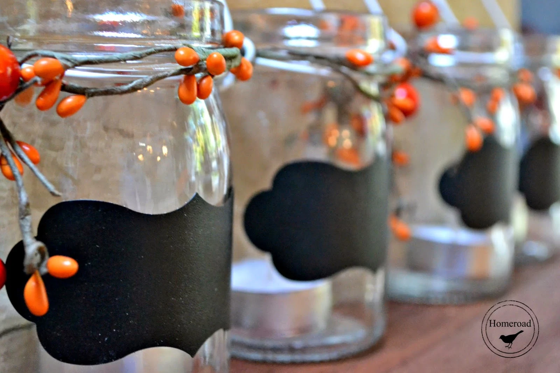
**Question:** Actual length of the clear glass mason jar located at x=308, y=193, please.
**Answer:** 12.6 centimetres

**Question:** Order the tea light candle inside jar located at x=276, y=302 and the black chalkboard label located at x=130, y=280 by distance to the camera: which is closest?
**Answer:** the black chalkboard label

